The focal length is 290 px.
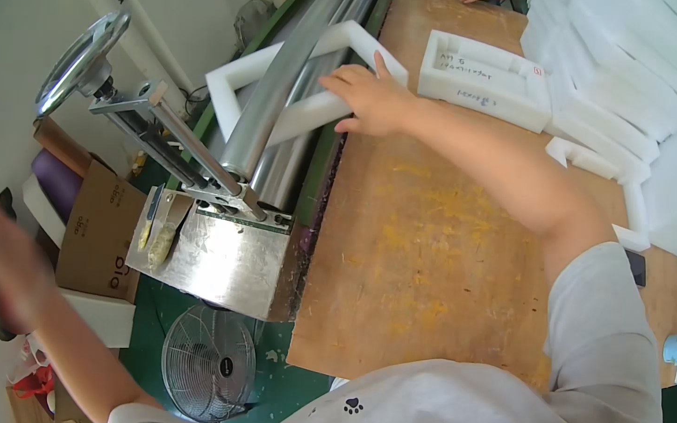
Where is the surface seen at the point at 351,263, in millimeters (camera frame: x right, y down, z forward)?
(21, 84, 461)

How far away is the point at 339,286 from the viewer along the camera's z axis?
450mm

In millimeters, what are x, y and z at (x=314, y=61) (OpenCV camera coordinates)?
(-51, -301, 516)

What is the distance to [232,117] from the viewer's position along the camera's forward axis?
0.409 m

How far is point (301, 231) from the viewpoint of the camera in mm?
432

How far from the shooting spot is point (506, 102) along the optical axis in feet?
1.638

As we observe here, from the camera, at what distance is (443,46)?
0.593 m

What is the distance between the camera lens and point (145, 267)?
39.0 centimetres

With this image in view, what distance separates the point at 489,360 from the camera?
14.74 inches

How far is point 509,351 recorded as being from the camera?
0.375 m

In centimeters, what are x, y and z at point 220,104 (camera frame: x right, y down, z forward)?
(-19.2, -17.7, 41.6)

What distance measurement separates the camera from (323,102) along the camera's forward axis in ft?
1.396

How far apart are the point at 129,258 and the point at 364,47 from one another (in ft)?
1.843

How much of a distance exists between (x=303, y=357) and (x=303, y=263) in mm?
155
